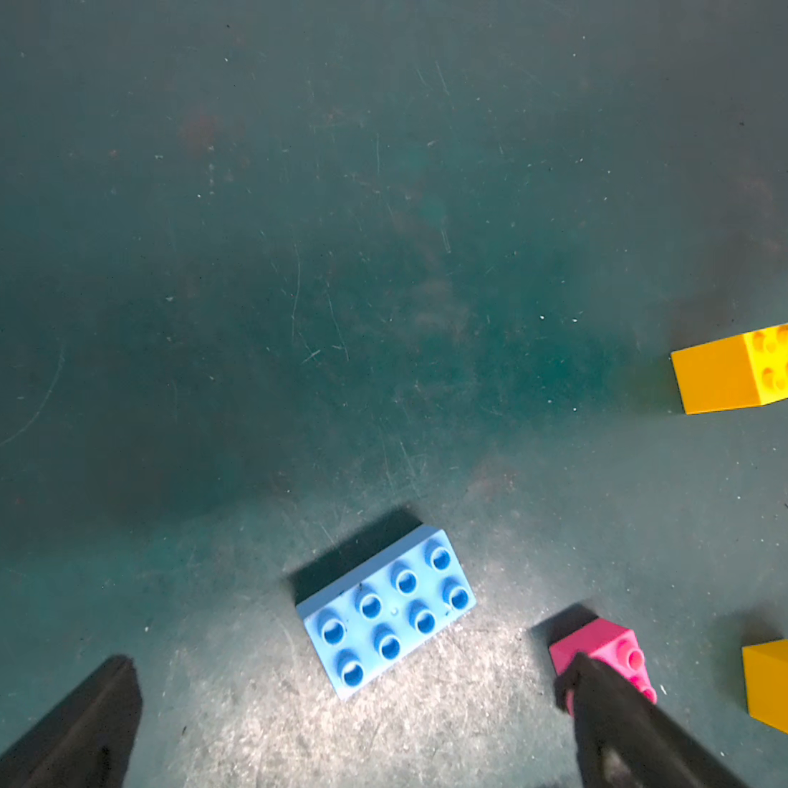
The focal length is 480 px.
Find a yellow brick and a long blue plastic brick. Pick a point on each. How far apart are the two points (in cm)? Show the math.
Yellow brick: at (740, 371), depth: about 21.7 cm
Long blue plastic brick: at (391, 604), depth: about 17.8 cm
Gap across the image: about 18.1 cm
Depth gap = 21.7 - 17.8 = 3.9 cm
Total distance = sqrt(gap across the image^2 + depth gap^2) = sqrt(18.1^2 + 3.9^2) = 18.5 cm
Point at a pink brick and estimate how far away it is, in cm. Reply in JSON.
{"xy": [601, 640], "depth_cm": 20.6}
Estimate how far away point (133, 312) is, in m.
0.183
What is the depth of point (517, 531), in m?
0.216
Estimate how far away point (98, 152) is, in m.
0.185
